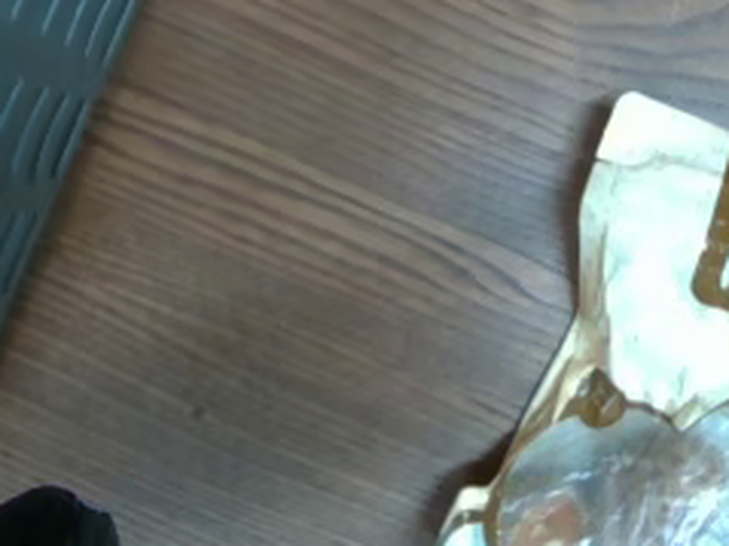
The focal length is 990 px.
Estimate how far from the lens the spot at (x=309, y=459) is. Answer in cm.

37.6

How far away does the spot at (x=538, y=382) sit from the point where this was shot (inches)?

14.5

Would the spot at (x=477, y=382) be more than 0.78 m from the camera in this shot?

no

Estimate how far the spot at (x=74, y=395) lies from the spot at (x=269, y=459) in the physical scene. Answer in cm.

7.1

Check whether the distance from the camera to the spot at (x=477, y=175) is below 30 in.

yes

